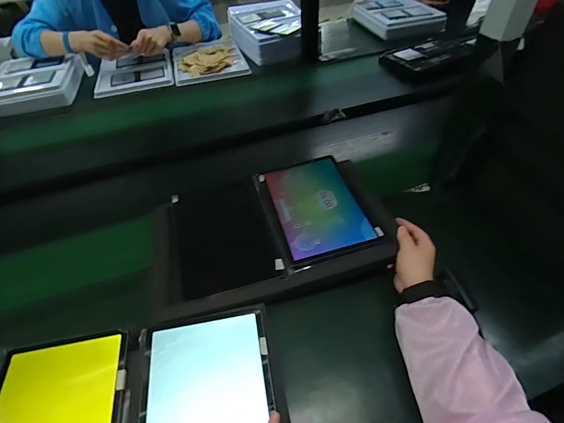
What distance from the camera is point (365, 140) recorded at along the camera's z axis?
0.85m

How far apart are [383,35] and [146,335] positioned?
4.326ft

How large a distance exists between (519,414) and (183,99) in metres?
0.97

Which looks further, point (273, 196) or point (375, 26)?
point (375, 26)

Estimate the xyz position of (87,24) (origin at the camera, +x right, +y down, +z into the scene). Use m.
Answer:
(-0.692, -0.666, 1.208)

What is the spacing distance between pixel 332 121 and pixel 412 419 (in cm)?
70.6

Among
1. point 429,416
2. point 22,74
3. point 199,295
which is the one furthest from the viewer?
point 22,74

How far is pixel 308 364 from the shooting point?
19.03 inches

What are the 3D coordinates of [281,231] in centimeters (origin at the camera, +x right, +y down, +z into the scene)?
(-0.1, 3.5, 60.5)

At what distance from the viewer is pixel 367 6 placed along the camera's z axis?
4.522ft

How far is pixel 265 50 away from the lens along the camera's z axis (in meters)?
1.13

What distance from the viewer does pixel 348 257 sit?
562 millimetres

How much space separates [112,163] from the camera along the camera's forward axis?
0.76m

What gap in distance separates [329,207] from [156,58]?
0.99m

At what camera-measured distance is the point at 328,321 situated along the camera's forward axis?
51.8 centimetres

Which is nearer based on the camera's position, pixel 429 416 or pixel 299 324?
pixel 429 416

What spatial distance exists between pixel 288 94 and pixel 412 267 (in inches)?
27.94

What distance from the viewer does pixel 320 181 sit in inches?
27.18

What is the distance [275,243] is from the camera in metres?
0.59

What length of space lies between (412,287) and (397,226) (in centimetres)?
11.4

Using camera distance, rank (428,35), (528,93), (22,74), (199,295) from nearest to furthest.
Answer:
(199,295), (528,93), (22,74), (428,35)

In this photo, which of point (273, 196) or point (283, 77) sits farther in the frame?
point (283, 77)

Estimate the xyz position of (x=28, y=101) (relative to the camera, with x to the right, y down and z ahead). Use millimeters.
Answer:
(-719, -311, 959)
